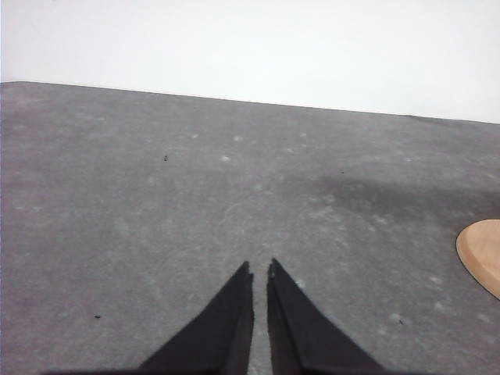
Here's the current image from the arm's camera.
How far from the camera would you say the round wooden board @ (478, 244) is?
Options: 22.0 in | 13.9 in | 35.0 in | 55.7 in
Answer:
13.9 in
